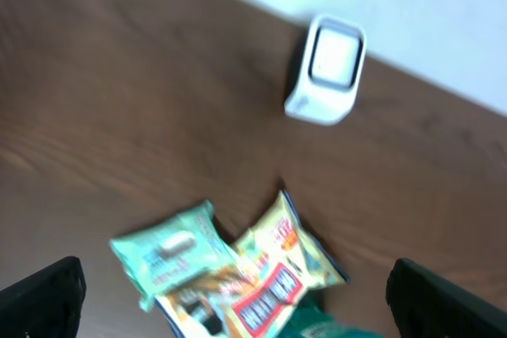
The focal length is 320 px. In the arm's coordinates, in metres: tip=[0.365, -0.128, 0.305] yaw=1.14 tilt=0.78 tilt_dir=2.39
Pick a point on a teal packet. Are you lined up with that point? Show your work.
Teal packet: pixel (176, 251)
Where the gripper would land if it went straight down: (156, 259)
Offset right in the picture ≈ 0.021 m
Offset up in the picture ≈ 0.010 m
Picture right, in the arm's axes = (cos(yaw), sin(yaw)) = (cos(1.14), sin(1.14)) = (0.418, 0.909)
Picture up, in the arm's axes = (-sin(yaw), cos(yaw)) = (-0.909, 0.418)
Move = offset right × picture right + offset up × picture up = 0.021 × (0.418, 0.909) + 0.010 × (-0.909, 0.418) = (0.000, 0.023) m
New position = tip + move = (0.365, -0.128) + (0.000, 0.023) = (0.365, -0.105) m
Length of the move = √(0.000² + 0.023²) = 0.023 m
Lined up (within 0.02 m)? 0.023 ≥ 0.02, so no
